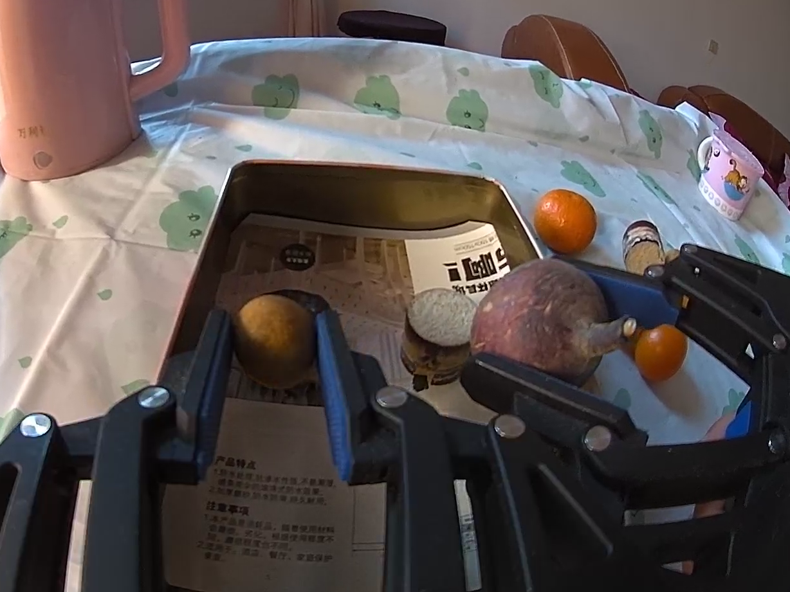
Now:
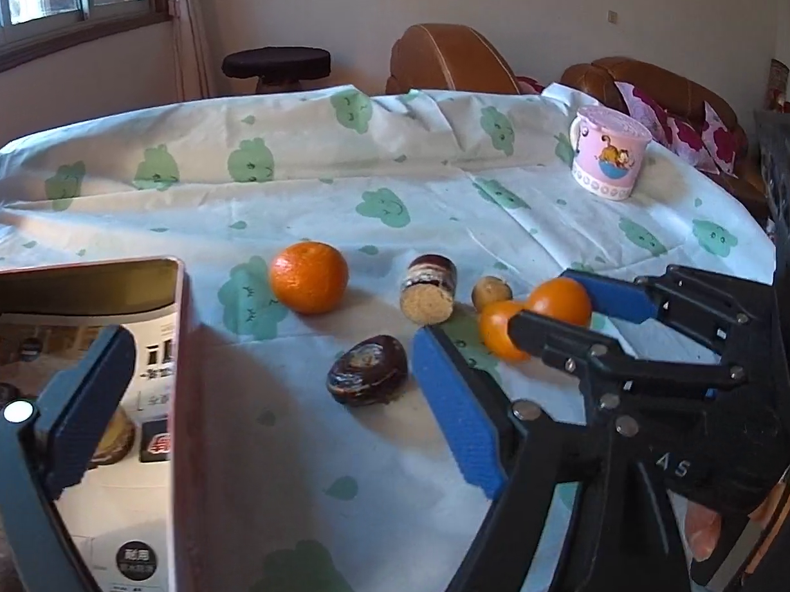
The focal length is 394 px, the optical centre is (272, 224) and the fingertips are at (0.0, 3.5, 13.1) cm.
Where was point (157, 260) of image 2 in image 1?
[472, 178]
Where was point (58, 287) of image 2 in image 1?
[331, 191]
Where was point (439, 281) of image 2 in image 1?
[658, 242]
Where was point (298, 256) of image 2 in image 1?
[564, 199]
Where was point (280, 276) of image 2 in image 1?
[551, 214]
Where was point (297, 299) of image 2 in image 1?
[566, 237]
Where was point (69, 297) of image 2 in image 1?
[341, 203]
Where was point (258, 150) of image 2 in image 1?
[474, 101]
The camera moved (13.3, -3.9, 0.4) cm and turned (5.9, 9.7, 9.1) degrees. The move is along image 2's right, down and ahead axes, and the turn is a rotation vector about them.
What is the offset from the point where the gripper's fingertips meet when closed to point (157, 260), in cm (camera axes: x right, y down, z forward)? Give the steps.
In image 1: (472, 178)
Lens distortion: too large to triangulate
Depth ≈ 20.7 cm
Right of the camera ≈ -6.2 cm
Down from the camera ≈ 2.0 cm
Offset = (right, down, depth) - fingertips = (-6.2, 2.0, 20.7) - (0.0, 3.5, 13.1) = (-6.2, -1.5, 7.6) cm
Would the fingertips close on that exact spot? no
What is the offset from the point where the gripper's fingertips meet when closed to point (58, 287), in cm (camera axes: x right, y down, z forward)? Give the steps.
In image 1: (331, 191)
Lens distortion: too large to triangulate
Depth ≈ 21.1 cm
Right of the camera ≈ -12.9 cm
Down from the camera ≈ 3.8 cm
Offset = (right, down, depth) - fingertips = (-12.9, 3.8, 21.1) - (0.0, 3.5, 13.1) = (-12.9, 0.3, 8.0) cm
Would the fingertips close on that exact spot? no
